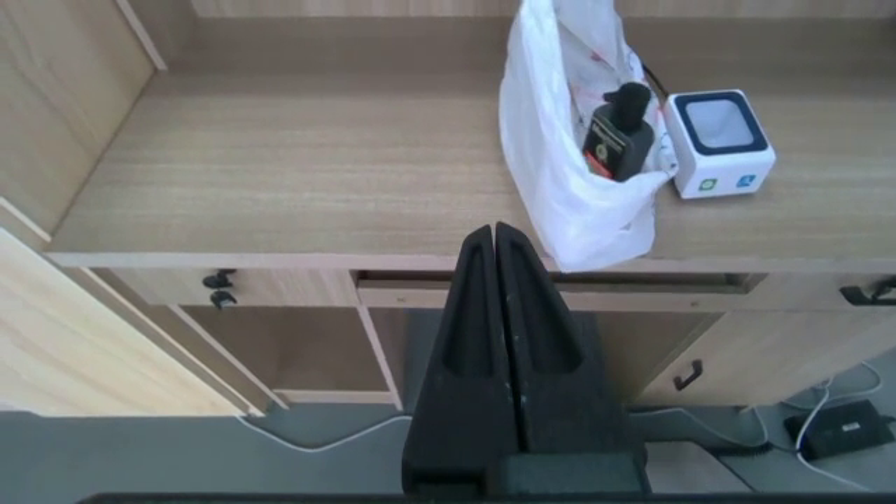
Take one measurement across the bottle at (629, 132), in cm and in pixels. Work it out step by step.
Real span ≈ 6.5 cm
Edges: (591, 120), (652, 140)
Apparent span = √((652 − 591)² + (140 − 120)²) = 64 px
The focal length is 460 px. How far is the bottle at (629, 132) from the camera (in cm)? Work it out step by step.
Depth = focal length × real span ÷ apparent span = 460 × 6.5 ÷ 64 = 46.7 cm
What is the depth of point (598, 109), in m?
0.48
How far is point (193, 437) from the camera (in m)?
1.10
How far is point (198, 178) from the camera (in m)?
0.56
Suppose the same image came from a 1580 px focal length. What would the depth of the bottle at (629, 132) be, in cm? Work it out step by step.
Depth = focal length × real span ÷ apparent span = 1580 × 6.5 ÷ 64 = 160.5 cm
